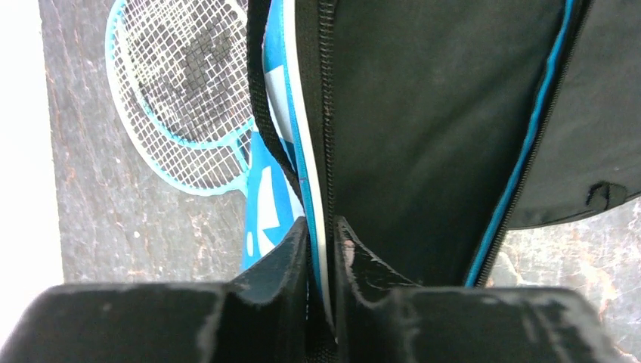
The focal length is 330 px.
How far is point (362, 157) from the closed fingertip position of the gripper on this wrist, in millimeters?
108

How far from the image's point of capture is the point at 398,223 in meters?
0.248

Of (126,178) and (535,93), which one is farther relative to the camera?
(126,178)

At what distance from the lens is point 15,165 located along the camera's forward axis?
1.448 ft

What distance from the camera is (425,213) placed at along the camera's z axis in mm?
245

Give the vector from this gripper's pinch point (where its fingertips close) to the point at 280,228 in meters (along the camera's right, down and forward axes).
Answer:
(-0.019, 0.003, 0.004)

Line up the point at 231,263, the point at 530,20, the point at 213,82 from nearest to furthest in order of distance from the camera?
the point at 530,20, the point at 213,82, the point at 231,263

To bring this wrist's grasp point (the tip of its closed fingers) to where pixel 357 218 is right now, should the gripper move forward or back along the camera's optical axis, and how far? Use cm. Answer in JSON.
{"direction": "forward", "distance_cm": 10.1}

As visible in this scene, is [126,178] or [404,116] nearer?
[404,116]

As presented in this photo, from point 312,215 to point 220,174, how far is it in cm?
28.8

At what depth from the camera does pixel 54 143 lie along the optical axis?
45.1 centimetres

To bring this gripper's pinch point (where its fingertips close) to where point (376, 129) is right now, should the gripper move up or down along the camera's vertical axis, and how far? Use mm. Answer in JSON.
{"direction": "up", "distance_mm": 58}

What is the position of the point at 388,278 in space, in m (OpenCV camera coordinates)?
(0.015, 0.023, 0.079)

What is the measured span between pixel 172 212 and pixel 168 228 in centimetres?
2.2

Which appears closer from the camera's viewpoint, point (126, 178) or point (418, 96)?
point (418, 96)

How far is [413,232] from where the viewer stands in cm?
24.7

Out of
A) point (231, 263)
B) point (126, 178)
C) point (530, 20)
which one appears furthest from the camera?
point (126, 178)

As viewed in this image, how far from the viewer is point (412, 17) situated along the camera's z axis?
0.741 feet

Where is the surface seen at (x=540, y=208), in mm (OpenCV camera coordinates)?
(162, 20, 246)

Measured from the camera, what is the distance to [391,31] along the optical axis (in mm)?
228

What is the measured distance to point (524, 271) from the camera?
284 millimetres

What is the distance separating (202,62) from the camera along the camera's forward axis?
35.4 centimetres

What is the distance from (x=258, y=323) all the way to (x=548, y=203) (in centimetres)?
26.3

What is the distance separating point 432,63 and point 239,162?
0.222 meters

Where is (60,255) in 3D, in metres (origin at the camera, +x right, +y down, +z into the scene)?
(-0.394, 0.109, 0.480)

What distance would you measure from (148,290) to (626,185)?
289mm

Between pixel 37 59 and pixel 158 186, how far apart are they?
0.255 m
